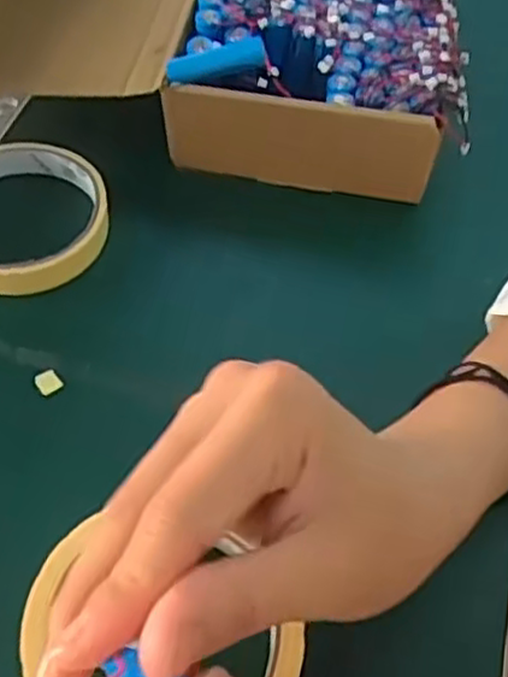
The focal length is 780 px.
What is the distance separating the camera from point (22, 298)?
364 millimetres

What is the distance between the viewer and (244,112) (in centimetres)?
37.0

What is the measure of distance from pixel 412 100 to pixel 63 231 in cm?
18.9

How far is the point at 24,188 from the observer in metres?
0.41

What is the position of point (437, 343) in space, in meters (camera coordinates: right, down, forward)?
(0.098, 0.002, 0.427)

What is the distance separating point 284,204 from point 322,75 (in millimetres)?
71

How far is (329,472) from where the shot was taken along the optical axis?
197 millimetres

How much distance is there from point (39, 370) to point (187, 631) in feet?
0.64

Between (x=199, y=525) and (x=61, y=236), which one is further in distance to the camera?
(x=61, y=236)

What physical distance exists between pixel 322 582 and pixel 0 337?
8.34 inches

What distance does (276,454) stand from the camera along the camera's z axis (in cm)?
18.7

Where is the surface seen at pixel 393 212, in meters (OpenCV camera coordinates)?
(0.072, -0.066, 0.410)

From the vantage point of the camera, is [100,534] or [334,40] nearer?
[100,534]

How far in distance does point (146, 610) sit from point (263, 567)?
0.03 metres

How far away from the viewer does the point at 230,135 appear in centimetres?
38.6

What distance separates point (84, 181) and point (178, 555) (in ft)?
0.86

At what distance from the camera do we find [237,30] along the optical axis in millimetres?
396

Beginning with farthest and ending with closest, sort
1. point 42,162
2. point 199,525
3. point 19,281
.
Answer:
point 42,162 > point 19,281 > point 199,525

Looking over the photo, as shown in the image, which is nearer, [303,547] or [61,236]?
[303,547]

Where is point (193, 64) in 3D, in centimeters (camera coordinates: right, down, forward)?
(-3.0, -13.5, 37.7)

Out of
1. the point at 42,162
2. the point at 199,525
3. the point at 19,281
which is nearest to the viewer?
the point at 199,525

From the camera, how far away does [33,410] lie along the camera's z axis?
1.096 ft

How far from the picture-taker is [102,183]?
14.94 inches
